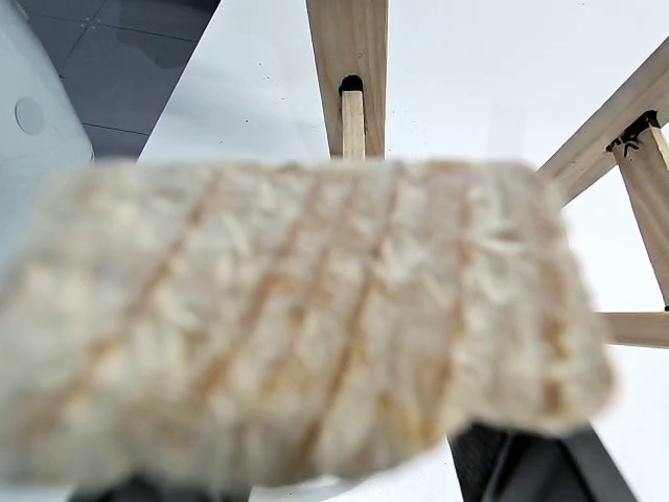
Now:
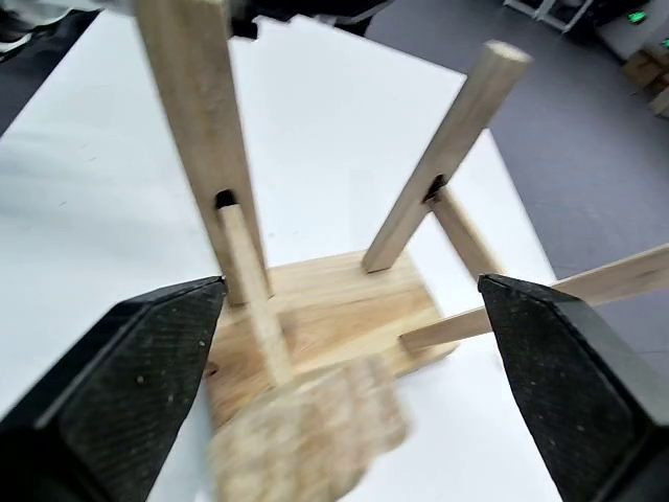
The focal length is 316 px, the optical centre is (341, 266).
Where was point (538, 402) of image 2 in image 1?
on the gripper
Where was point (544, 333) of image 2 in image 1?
on the gripper
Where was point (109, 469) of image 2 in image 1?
on the gripper
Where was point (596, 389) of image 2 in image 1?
on the gripper
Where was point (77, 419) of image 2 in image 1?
on the gripper
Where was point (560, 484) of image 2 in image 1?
on the gripper
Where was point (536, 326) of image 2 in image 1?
on the gripper
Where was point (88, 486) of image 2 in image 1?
on the gripper
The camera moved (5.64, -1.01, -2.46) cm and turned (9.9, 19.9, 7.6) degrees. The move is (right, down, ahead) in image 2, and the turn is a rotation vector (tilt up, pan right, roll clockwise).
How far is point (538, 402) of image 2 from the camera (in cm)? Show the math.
Match in image 1: it moves with the camera, so can't triangulate
Depth by eye: about 7.1 cm
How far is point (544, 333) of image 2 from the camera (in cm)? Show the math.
Match in image 1: it moves with the camera, so can't triangulate
Depth by eye: about 6.9 cm
